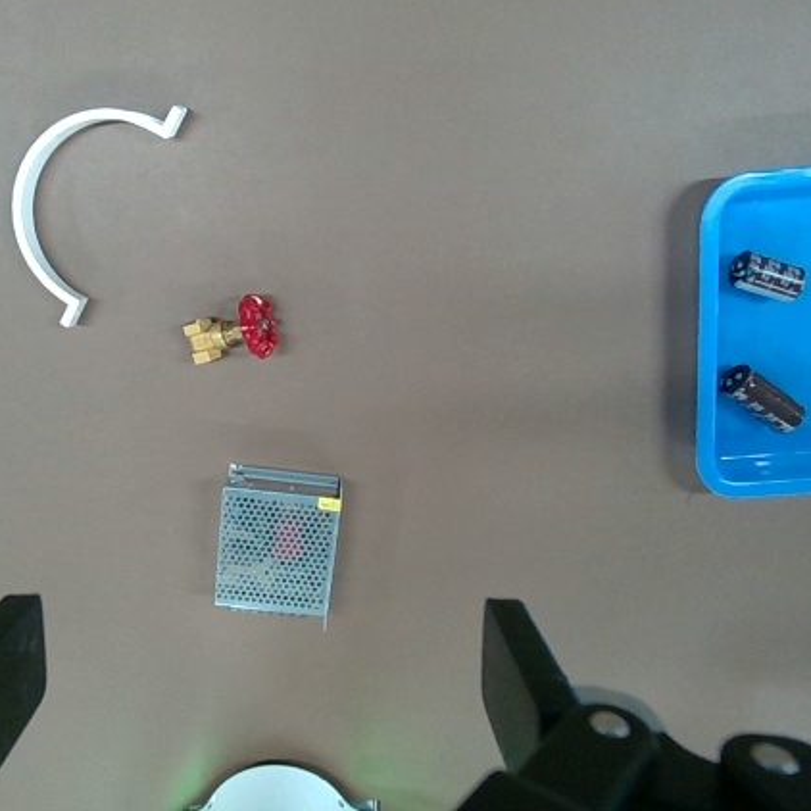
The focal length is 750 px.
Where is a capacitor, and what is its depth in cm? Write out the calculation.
Position in the image: (765, 398)
Opposite edges: (725, 373), (800, 424)
Span in pixels = sqrt((800 - 725)^2 + (424 - 373)^2) = 91 px
True span ≈ 7.1 cm
Depth = focal length * true span / span in pixels = 750 * 7.1 / 91 = 58.5 cm
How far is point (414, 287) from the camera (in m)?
0.617
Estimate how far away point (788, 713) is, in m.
0.689
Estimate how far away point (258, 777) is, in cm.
70.0
